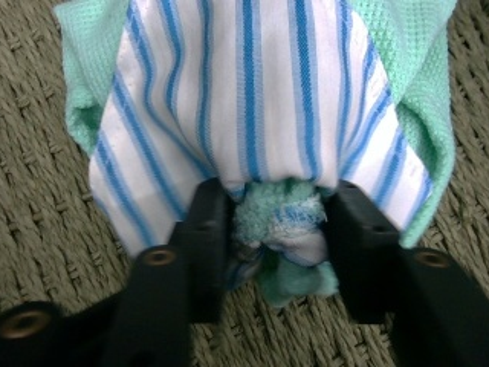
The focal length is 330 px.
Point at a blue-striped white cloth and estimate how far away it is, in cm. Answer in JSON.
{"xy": [251, 98], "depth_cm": 8.4}
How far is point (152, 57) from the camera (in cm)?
9.5
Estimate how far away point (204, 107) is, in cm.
8.7
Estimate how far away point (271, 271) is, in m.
0.105
